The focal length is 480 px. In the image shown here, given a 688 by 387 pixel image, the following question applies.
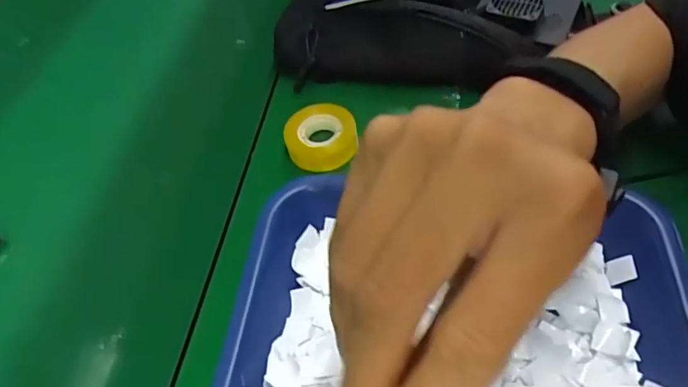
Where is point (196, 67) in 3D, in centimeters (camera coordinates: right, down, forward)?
(-23.1, -19.7, 74.9)

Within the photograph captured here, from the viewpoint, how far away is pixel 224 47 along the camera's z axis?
27.45 inches

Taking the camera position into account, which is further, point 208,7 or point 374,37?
point 208,7

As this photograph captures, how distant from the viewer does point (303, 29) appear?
1.437 feet

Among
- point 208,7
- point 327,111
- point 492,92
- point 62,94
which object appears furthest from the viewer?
point 62,94

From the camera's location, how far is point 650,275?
27.1 cm

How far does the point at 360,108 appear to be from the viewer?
1.461ft

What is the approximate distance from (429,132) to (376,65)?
0.315 metres

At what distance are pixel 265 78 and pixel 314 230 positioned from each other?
45.9 cm

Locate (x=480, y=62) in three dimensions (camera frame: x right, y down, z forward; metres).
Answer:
(0.113, -0.108, 0.395)

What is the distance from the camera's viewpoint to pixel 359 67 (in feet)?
1.424

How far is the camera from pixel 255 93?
763 mm

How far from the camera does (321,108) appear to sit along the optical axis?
15.52 inches

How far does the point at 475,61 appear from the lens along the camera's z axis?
39.6 centimetres

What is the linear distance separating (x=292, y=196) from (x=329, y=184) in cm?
2.7

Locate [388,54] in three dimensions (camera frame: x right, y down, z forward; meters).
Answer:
(0.039, -0.123, 0.424)

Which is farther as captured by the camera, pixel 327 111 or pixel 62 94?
pixel 62 94

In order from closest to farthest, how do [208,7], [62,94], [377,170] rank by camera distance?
[377,170], [208,7], [62,94]

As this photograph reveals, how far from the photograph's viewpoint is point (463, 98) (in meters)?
0.419

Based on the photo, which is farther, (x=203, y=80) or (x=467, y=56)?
(x=203, y=80)

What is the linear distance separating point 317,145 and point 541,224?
0.277m

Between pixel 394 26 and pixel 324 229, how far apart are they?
0.196 meters

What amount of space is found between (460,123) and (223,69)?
67.2 centimetres
